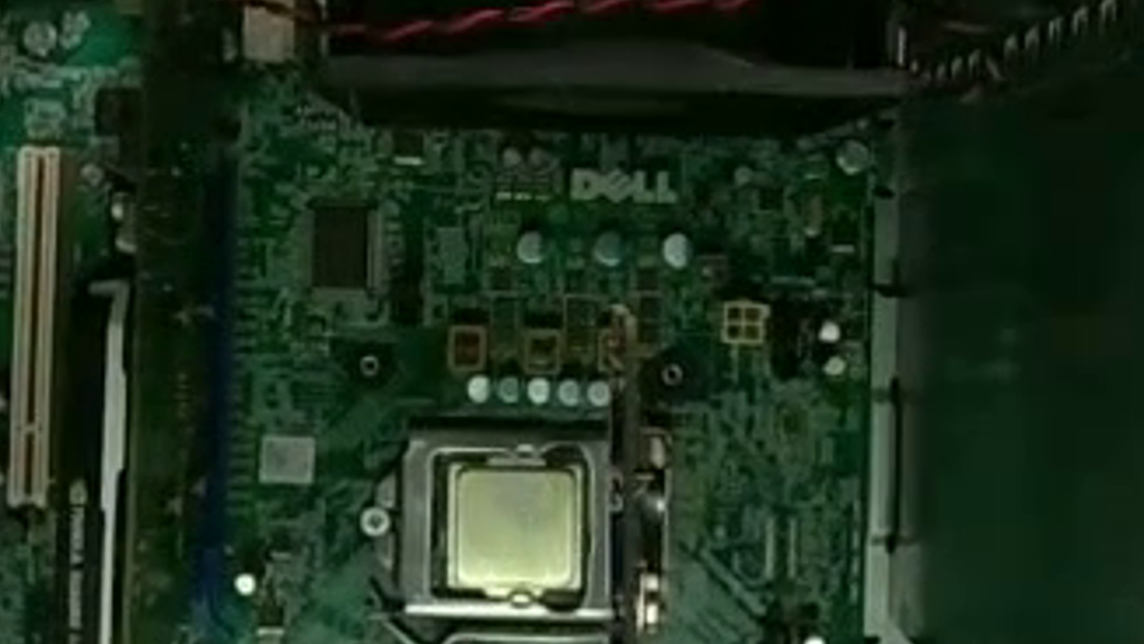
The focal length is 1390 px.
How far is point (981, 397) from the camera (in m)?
0.290
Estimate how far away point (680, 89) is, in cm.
20.3
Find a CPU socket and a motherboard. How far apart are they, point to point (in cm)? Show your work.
CPU socket: at (502, 502), depth ≈ 33.8 cm
Motherboard: at (271, 383), depth ≈ 34.4 cm
Offset in the image plane ≈ 6.4 cm
Depth offset = 34.4 - 33.8 = 0.6 cm
Distance = √(offset in the image plane² + depth offset²) = √(6.4² + 0.6²) = 6.4 cm
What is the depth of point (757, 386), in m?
0.346
